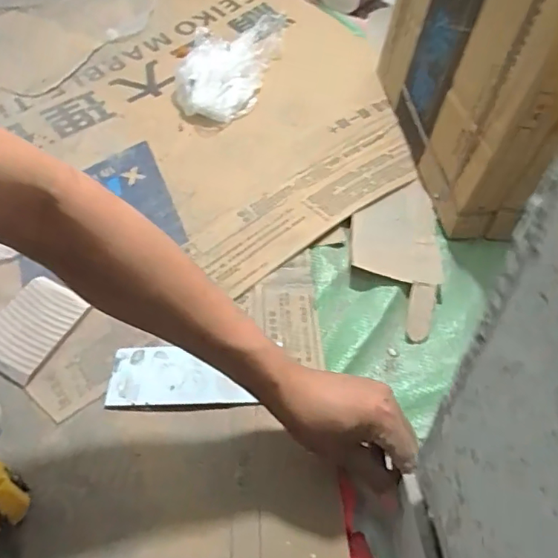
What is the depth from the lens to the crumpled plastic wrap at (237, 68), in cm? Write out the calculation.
Edge pixels: (269, 13), (218, 125)
Physical size parallel to the image plane ≈ 22.8 cm
Size in pixels = √((269 - 218)² + (125 - 13)²) = 123 px
Focal length ≈ 530 px
Depth = focal length · physical size / size in pixels = 530 · 22.8 / 123 = 98.2 cm
